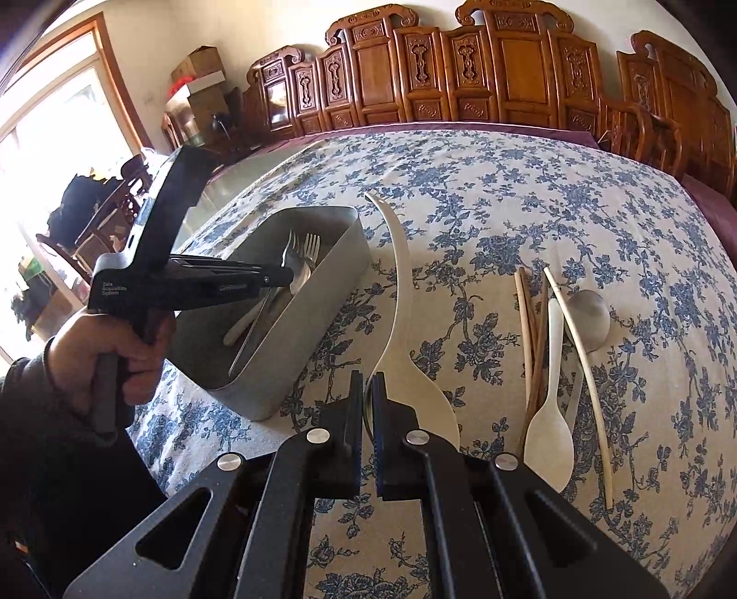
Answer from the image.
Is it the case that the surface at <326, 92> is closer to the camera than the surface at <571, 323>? no
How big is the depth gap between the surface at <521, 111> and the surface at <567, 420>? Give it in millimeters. ~690 mm
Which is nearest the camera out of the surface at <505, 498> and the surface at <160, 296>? the surface at <505, 498>
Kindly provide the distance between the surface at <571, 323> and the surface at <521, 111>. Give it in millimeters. ~1180 mm
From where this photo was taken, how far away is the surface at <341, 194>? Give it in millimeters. ~413 mm
